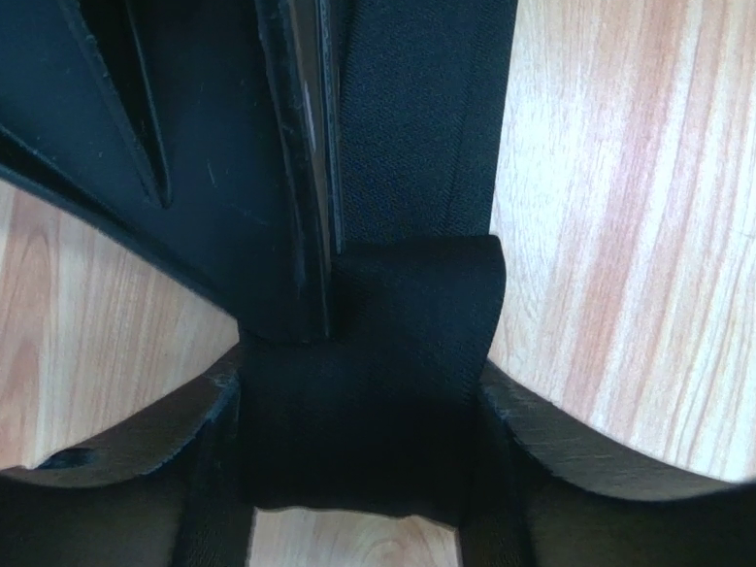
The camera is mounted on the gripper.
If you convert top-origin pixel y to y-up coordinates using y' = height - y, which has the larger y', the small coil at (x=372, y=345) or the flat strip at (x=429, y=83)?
The flat strip

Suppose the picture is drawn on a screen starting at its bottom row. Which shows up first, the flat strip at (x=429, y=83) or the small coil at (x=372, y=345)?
The small coil

